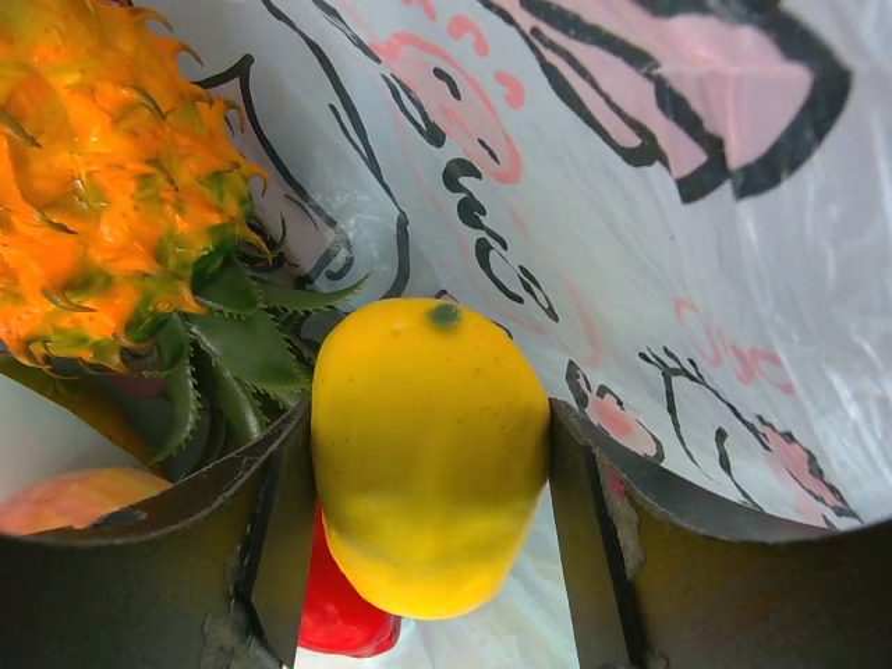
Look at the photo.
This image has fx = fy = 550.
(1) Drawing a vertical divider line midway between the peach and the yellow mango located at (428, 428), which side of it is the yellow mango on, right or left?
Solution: right
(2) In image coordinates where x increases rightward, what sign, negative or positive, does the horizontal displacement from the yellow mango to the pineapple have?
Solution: negative
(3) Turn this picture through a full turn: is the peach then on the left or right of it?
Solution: left
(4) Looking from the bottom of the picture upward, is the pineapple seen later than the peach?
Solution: yes
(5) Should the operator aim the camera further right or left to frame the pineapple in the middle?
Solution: left
